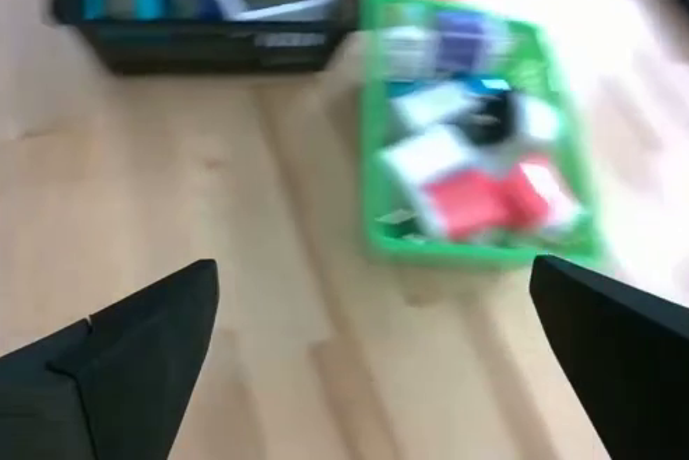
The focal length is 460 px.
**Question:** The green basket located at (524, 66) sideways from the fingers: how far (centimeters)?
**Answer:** right by 9.8 centimetres

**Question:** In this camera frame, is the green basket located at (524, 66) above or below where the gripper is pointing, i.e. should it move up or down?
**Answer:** up

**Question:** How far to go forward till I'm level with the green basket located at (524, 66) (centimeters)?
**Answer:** ~19.3 centimetres

